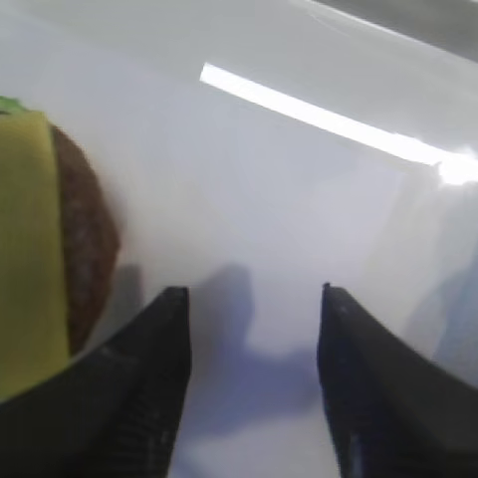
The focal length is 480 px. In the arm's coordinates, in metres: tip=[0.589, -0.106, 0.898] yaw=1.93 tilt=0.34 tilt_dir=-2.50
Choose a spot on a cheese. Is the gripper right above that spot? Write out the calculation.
Cheese: pixel (1, 316)
Going straight down, the gripper lands at: (271, 302)
Error right in the picture ~ -0.073 m
Error up in the picture ~ 0.005 m, after correcting for the viewing angle (in raw pixels, the point is below the landing spot)
Picture right, in the arm's axes = (cos(yaw), sin(yaw)) = (cos(1.93), sin(1.93)) = (-0.352, 0.936)
Picture up, in the arm's axes = (-sin(yaw), cos(yaw)) = (-0.936, -0.352)
Move = error right * picture right + error up * picture up = -0.073 * (-0.352, 0.936) + 0.005 * (-0.936, -0.352) = (0.021, -0.070) m
New position = tip + move = (0.589, -0.106) + (0.021, -0.070) = (0.610, -0.176) m
Distance to move = sqrt(0.021**2 + (-0.070)**2) = 0.073 m
Lined up (within 0.02 m)? 0.073 >= 0.02, so no
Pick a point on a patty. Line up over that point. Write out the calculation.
Patty: pixel (90, 234)
Going straight down, the gripper lands at: (271, 302)
Error right in the picture ~ -0.049 m
Error up in the picture ~ 0.028 m
Picture right, in the arm's axes = (cos(yaw), sin(yaw)) = (cos(1.93), sin(1.93)) = (-0.352, 0.936)
Picture up, in the arm's axes = (-sin(yaw), cos(yaw)) = (-0.936, -0.352)
Move = error right * picture right + error up * picture up = -0.049 * (-0.352, 0.936) + 0.028 * (-0.936, -0.352) = (-0.009, -0.056) m
New position = tip + move = (0.589, -0.106) + (-0.009, -0.056) = (0.580, -0.162) m
Distance to move = sqrt((-0.009)**2 + (-0.056)**2) = 0.057 m
Already lined up (within 0.02 m)? 0.057 >= 0.02, so no
